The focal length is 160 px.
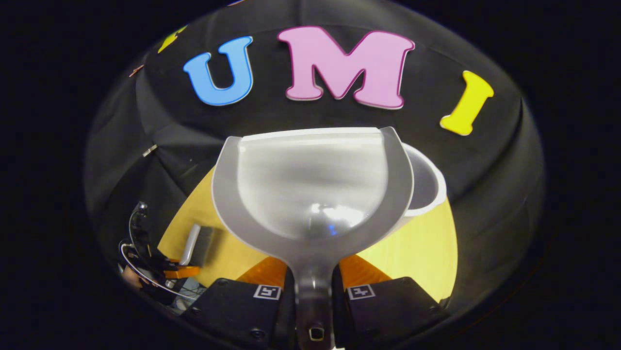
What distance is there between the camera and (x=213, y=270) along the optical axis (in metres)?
0.302

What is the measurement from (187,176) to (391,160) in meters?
0.982

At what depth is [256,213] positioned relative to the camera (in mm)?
151

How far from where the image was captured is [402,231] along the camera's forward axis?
38.6 cm

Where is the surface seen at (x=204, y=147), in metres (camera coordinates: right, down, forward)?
(-0.569, -0.189, 0.668)

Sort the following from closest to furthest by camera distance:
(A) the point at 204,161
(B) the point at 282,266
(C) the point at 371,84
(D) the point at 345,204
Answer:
(B) the point at 282,266
(D) the point at 345,204
(C) the point at 371,84
(A) the point at 204,161

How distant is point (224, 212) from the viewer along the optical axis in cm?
12.4

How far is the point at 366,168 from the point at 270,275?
0.453 ft

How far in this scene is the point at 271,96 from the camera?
414 millimetres

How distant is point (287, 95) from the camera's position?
1.320ft

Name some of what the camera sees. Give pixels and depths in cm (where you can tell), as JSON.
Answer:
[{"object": "bin", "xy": [427, 187]}, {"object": "broom", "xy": [196, 245]}, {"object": "grey dustpan", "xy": [313, 187], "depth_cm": 15.7}]

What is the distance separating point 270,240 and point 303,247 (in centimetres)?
3.2

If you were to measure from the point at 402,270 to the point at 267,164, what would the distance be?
0.434m

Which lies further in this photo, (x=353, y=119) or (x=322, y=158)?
(x=353, y=119)

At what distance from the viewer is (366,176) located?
0.151m

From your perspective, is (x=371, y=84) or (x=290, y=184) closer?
(x=290, y=184)

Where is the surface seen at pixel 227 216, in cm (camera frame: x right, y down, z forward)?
(-7.7, 3.9, 12.4)

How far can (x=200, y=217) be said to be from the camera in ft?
1.430
